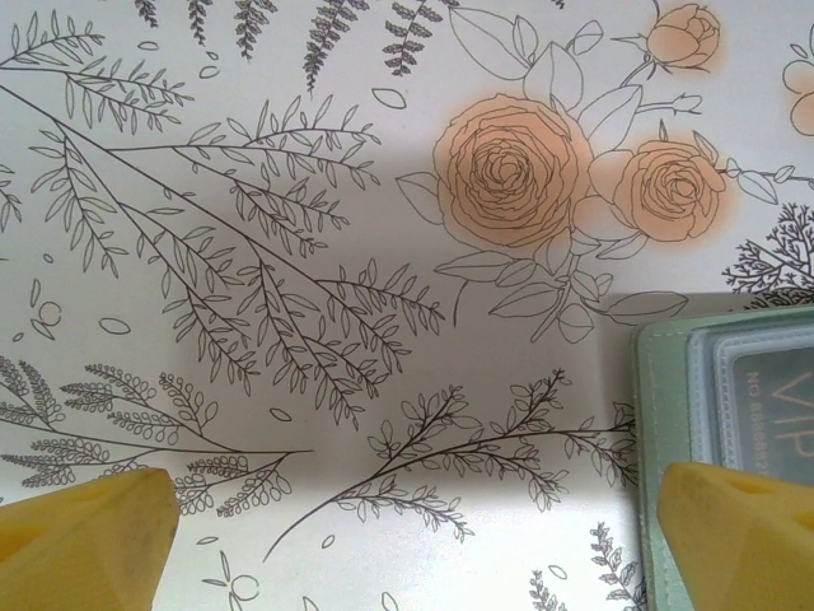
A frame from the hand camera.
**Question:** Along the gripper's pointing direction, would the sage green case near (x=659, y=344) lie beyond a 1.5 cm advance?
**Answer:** Yes

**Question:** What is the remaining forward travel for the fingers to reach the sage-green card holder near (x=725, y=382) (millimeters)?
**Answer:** 27

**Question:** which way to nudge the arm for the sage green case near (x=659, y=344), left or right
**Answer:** right

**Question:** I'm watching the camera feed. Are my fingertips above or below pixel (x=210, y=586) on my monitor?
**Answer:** Above

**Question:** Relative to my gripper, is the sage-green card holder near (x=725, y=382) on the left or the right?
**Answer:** right

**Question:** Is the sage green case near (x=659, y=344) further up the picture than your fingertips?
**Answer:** Yes

